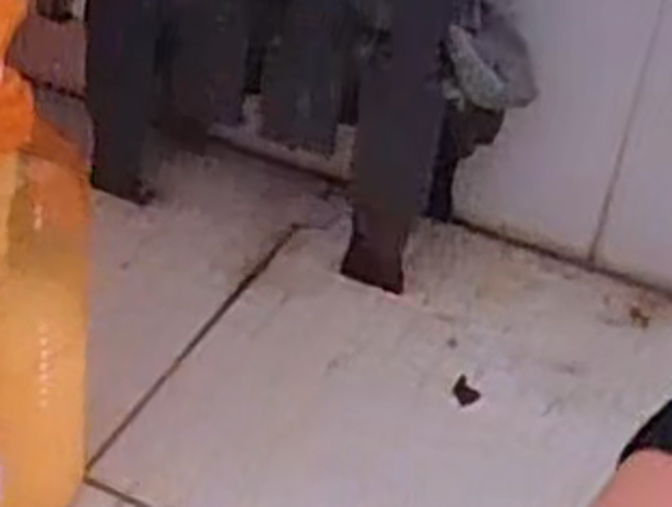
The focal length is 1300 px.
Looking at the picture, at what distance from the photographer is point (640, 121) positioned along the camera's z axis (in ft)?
2.536

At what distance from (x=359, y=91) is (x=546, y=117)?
0.114 metres

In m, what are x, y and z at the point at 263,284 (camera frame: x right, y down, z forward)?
(-0.045, 0.019, 0.797)

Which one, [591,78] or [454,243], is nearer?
[591,78]

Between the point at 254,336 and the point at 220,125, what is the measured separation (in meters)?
0.173

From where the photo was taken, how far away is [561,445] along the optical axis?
2.373ft

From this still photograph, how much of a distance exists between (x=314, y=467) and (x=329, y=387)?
0.202ft

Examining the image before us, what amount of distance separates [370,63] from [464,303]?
0.544 feet

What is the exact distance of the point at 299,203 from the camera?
0.865 meters

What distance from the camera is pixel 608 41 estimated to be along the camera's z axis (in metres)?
0.740

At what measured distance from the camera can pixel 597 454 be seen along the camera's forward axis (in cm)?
72.7

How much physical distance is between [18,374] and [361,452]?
0.205 metres

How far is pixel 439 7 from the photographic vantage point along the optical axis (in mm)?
716

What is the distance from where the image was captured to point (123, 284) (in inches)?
30.39

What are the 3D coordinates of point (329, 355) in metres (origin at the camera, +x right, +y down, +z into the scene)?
(-0.004, 0.058, 0.753)

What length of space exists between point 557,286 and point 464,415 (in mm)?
138

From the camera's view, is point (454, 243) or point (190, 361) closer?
point (190, 361)

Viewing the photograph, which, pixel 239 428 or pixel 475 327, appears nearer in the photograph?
pixel 239 428

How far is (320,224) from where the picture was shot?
0.855 metres

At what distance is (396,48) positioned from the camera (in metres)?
0.714

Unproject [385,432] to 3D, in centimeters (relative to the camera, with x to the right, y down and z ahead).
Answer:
(2.6, 9.6, 71.2)
